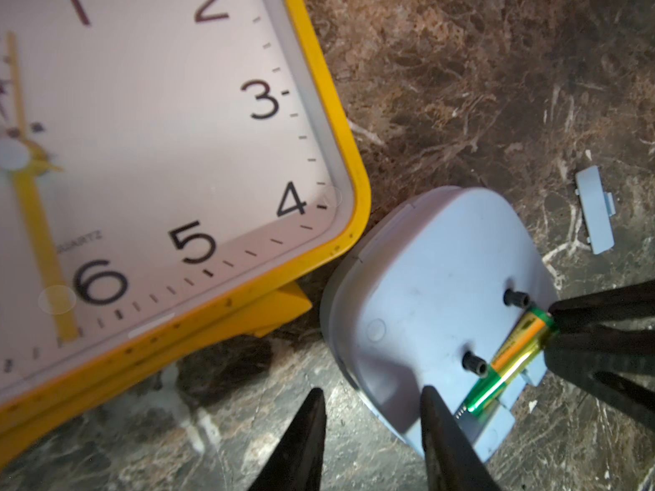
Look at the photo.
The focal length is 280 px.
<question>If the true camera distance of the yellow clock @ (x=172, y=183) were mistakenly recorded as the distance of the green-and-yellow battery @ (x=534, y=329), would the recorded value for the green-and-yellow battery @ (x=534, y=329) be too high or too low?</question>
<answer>Too low.</answer>
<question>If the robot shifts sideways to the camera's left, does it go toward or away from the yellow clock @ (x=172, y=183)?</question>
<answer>Toward.</answer>
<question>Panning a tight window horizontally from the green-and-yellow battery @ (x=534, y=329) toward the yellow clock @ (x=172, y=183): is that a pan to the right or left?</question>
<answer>Left.</answer>
